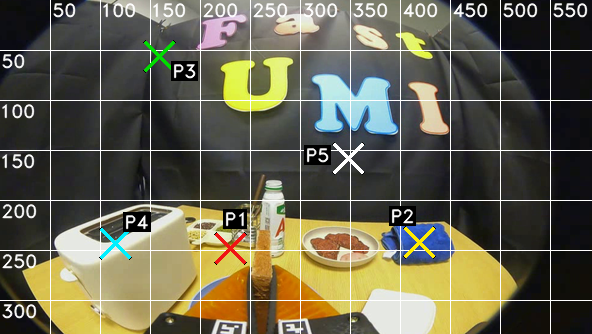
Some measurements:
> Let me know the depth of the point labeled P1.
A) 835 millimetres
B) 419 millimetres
B
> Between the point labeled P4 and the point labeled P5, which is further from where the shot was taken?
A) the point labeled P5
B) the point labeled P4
A
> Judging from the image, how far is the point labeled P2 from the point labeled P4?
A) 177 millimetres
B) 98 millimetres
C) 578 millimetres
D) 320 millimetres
C
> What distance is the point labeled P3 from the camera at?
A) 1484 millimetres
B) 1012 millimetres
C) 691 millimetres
C
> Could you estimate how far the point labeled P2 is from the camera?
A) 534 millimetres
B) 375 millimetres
B
